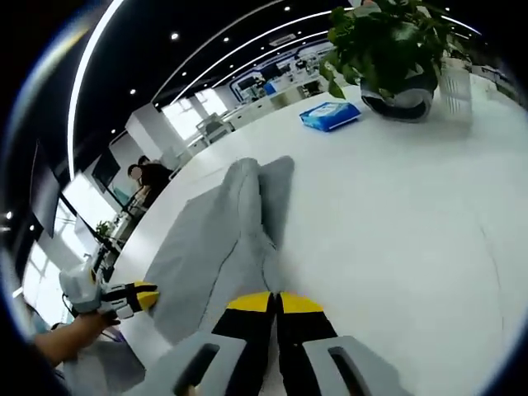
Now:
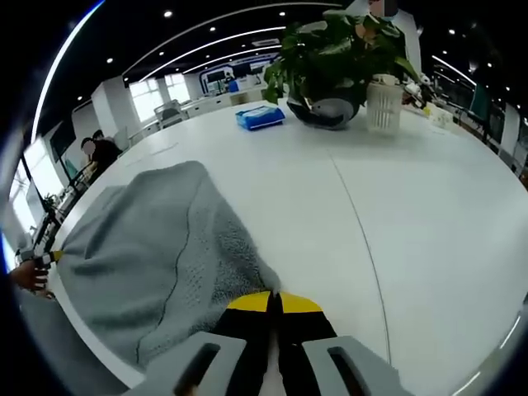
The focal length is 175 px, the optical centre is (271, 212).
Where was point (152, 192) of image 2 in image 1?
[244, 224]
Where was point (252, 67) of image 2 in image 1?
[279, 66]
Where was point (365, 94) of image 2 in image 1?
[437, 80]
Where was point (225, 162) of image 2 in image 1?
[323, 174]
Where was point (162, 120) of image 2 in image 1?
[207, 135]
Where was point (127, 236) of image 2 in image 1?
[227, 287]
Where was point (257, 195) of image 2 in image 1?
[389, 216]
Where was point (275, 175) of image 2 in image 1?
[394, 188]
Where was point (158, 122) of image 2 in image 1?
[203, 137]
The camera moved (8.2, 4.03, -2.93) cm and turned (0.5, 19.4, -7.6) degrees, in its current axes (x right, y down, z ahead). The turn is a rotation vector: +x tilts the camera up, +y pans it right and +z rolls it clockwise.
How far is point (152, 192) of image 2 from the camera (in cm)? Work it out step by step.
Same point in image 1: (244, 224)
Lens distortion: too large to triangulate
Depth ≈ 23.7 cm
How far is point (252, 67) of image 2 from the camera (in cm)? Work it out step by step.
Same point in image 1: (279, 66)
Lens distortion: too large to triangulate
Depth ≈ 415.3 cm
